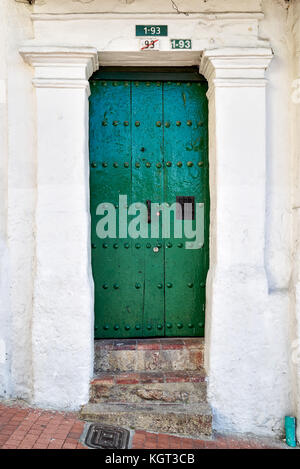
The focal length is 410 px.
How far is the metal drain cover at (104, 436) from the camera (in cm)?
296.3
